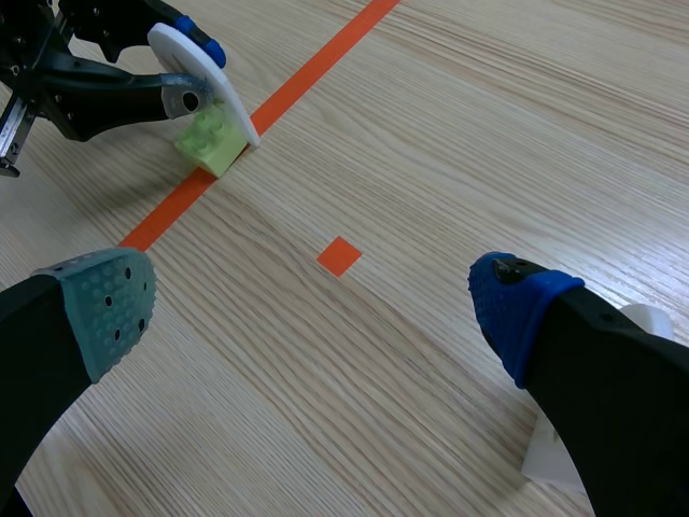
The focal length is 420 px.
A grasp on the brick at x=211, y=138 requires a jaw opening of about 0.035 m.
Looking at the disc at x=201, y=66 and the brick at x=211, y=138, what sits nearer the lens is the disc.
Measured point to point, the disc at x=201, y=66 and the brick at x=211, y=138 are 0.048 m apart.
